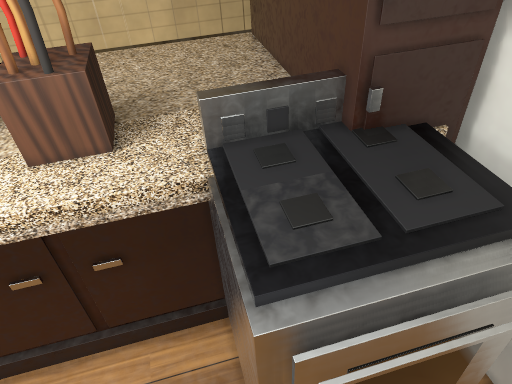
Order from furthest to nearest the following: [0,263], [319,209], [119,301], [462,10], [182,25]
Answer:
[182,25] > [119,301] > [0,263] > [462,10] > [319,209]

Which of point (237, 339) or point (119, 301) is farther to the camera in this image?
point (119, 301)

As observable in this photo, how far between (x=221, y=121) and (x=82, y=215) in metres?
0.48

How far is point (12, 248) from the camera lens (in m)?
1.23

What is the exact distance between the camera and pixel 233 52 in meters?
1.88

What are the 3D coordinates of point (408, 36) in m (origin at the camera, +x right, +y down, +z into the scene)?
(0.419, -0.427, 1.021)

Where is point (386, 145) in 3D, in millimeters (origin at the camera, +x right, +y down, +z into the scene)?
(385, -137, 1097)

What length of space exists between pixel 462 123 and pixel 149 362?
5.216 ft

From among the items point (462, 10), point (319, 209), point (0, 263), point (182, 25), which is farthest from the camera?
point (182, 25)

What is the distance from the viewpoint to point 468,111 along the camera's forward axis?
1315mm

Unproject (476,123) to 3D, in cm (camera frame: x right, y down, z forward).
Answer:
(76.6, -23.8, 129.1)

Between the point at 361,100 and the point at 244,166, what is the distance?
40.4cm

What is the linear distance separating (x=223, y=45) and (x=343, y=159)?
3.970 ft

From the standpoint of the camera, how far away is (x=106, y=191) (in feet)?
3.45

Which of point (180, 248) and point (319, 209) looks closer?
point (319, 209)

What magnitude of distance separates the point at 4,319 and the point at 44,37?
54.50 inches

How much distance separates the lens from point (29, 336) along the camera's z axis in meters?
1.51

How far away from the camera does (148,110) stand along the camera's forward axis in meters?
1.43

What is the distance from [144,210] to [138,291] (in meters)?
0.59

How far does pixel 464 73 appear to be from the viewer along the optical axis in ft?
3.71

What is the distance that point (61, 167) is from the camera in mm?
1157

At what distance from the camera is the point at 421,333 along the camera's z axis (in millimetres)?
805

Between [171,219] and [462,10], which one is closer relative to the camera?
[462,10]
